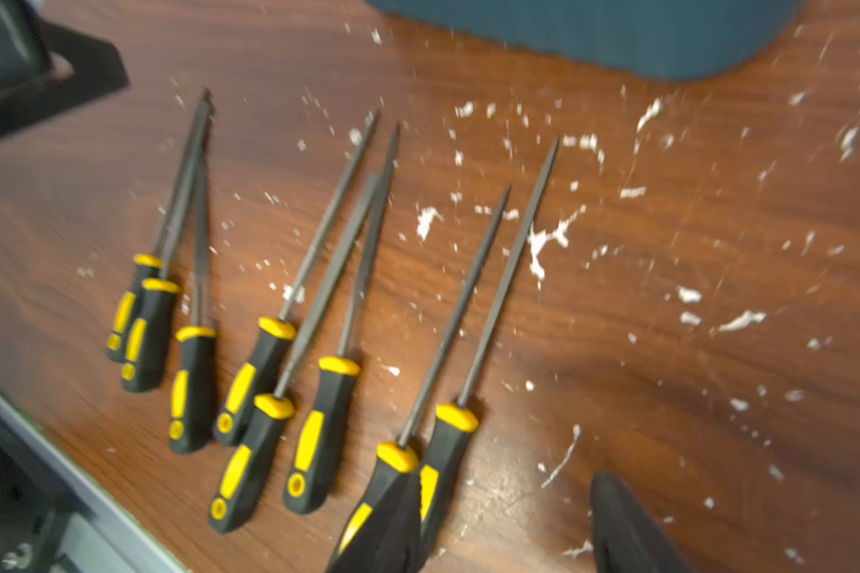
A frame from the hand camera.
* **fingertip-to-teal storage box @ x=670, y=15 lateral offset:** Right by 6 cm.
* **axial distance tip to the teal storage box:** 9 cm.
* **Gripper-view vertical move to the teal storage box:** Up.
